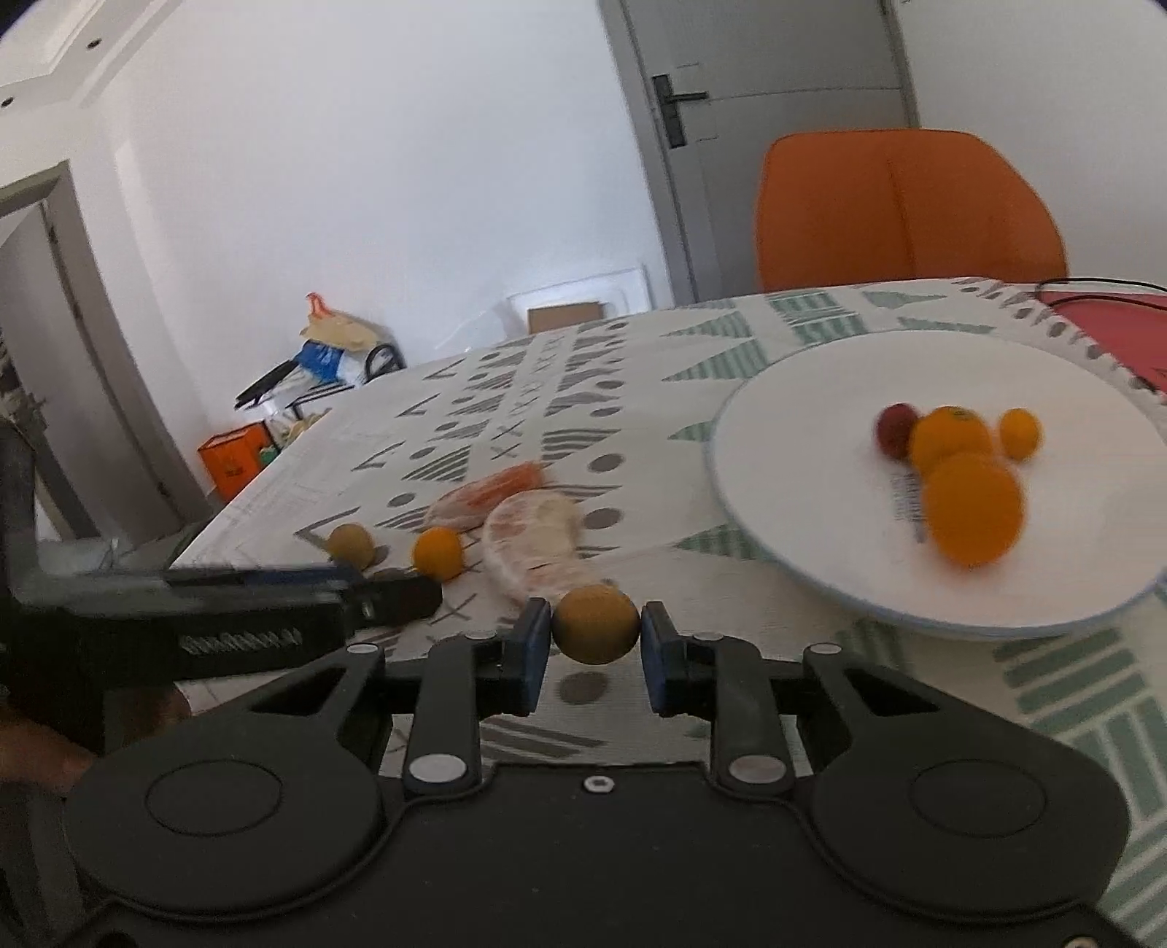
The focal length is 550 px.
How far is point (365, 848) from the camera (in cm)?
4.1
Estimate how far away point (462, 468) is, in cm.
32.3
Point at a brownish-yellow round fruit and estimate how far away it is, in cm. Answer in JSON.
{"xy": [597, 620], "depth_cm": 12.8}
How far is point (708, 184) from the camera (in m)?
1.417
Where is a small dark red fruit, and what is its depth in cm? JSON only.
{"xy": [897, 419], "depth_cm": 21.5}
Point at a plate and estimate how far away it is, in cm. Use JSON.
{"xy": [800, 472], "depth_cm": 22.2}
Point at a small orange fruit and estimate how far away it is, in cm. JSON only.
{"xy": [974, 502], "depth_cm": 15.0}
